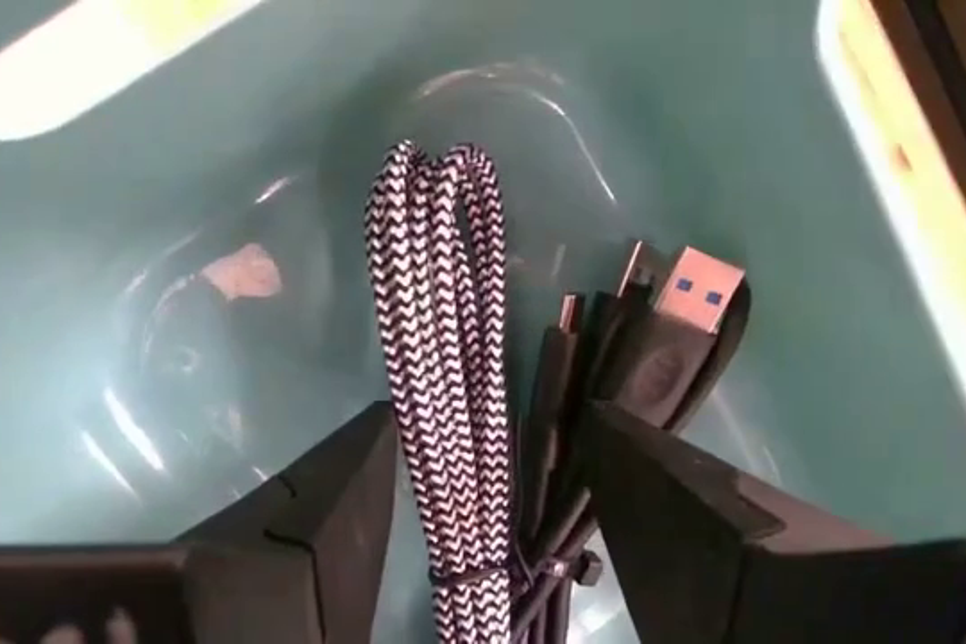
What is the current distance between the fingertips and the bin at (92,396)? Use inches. 3.2 in
